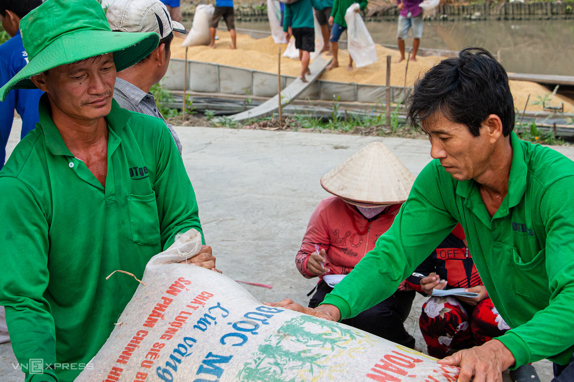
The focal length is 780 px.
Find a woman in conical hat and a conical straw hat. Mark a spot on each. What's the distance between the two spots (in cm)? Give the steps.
Woman in conical hat: pixel (359, 233), depth ~ 356.2 cm
Conical straw hat: pixel (370, 177), depth ~ 352.9 cm
Difference across the image ~ 25.7 cm
Depth difference = 356.2 - 352.9 = 3.3 cm
Total distance = sqrt(difference across the image**2 + depth difference**2) = sqrt(25.7**2 + 3.3**2) = 25.9 cm
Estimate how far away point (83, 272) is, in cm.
306.7
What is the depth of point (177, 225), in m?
3.167
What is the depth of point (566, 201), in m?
2.979
